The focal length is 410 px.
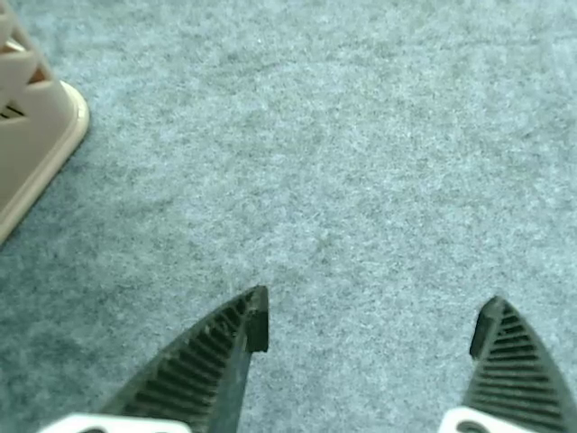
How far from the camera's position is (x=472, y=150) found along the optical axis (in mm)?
191

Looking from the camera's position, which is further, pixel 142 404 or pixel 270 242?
pixel 270 242

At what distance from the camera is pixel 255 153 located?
0.590 feet

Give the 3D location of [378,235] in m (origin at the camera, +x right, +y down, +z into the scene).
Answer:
(0.033, 0.008, 0.174)

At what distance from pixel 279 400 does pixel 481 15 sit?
21.4 cm

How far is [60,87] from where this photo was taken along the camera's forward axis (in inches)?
6.16

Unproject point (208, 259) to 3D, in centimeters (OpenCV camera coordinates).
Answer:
(-3.7, 1.7, 16.4)

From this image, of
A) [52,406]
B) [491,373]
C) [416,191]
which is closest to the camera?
[491,373]

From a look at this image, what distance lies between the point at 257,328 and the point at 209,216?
67mm

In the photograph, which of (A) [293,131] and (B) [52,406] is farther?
(A) [293,131]

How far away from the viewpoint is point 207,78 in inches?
7.43

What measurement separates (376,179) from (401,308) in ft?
0.18

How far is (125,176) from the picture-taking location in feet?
0.56

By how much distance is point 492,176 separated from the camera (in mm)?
188

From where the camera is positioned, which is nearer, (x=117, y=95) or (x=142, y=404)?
(x=142, y=404)

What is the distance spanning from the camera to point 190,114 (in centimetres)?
18.3

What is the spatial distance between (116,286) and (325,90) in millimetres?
125

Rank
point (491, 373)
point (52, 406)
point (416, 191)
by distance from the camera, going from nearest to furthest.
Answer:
1. point (491, 373)
2. point (52, 406)
3. point (416, 191)

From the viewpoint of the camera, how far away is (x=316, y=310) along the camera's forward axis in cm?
16.2

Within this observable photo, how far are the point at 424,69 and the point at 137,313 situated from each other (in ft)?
0.56

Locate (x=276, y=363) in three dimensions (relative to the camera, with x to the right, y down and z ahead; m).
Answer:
(-0.009, 0.056, 0.154)

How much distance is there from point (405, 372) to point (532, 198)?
98mm

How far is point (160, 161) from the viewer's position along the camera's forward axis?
17.4 centimetres
